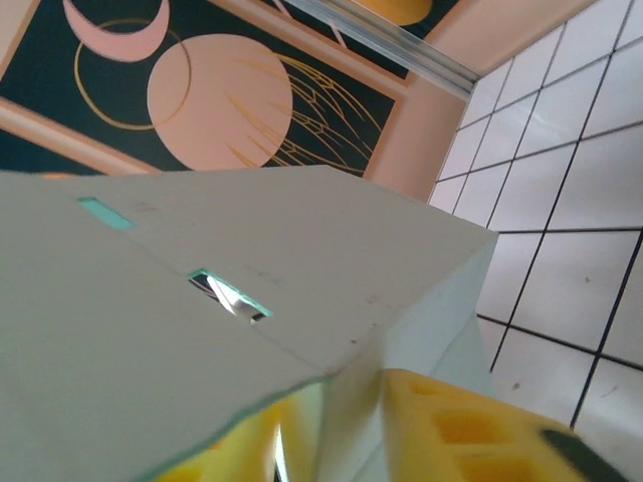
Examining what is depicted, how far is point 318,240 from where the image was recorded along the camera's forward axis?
114mm

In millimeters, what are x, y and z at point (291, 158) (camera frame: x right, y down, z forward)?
(-54, -159, 727)

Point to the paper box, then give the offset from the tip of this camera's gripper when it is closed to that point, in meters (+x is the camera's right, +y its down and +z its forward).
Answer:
[201,301], offset (-0.024, -0.024, -0.021)

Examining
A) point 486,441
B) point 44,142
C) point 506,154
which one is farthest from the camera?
point 44,142

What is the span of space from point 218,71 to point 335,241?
68.3 centimetres

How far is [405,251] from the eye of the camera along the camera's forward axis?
0.125 m

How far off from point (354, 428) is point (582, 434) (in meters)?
0.273

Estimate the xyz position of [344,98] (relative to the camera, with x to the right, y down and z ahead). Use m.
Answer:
(0.043, -0.274, 0.742)

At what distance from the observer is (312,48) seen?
727 mm

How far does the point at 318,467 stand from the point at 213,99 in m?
0.716

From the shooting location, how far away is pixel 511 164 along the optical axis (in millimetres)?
496

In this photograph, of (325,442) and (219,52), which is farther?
(219,52)

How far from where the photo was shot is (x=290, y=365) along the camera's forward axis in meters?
0.064

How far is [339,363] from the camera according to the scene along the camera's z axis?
2.66 inches

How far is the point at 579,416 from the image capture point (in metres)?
0.282

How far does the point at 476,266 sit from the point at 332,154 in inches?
24.24

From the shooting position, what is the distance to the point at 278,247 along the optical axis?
0.339 ft

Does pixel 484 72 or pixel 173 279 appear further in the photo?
pixel 484 72
